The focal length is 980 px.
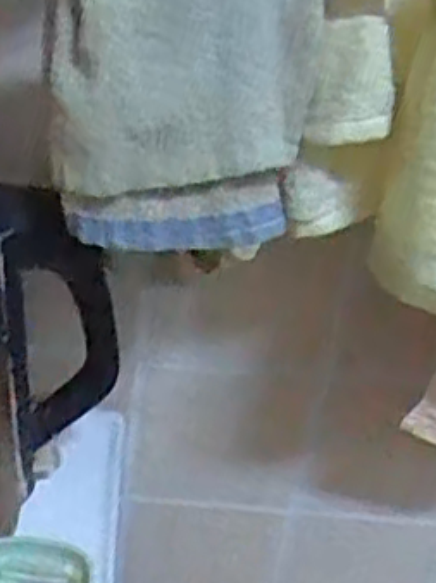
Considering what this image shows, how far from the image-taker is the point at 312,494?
84.0 centimetres

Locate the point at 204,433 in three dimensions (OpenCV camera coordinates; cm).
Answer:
(-1.1, 11.7, 79.6)

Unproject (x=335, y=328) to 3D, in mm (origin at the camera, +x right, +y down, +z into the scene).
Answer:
(83, 27, 706)

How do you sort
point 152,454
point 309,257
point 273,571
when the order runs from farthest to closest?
point 273,571, point 152,454, point 309,257

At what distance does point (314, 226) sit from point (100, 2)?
195mm

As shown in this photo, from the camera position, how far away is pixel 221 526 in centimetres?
85.8

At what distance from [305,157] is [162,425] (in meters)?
0.30

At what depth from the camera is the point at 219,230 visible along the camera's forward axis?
528 mm

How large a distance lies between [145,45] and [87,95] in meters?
0.04

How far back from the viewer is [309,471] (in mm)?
824

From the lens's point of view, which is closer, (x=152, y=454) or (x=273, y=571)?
(x=152, y=454)

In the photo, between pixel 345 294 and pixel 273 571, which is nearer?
pixel 345 294

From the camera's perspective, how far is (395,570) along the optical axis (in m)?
0.89

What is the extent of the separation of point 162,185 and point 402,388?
1.037ft

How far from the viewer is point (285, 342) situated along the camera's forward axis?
72.0 centimetres

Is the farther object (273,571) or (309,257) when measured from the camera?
(273,571)

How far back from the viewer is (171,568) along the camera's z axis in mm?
881

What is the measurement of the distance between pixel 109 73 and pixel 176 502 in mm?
452

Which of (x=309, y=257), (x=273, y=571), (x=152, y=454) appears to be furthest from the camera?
(x=273, y=571)

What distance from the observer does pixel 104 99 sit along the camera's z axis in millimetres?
496

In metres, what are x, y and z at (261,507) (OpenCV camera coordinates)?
(0.037, 0.189, 0.846)

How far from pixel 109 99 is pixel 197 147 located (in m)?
0.05

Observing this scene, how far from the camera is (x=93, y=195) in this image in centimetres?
52.7
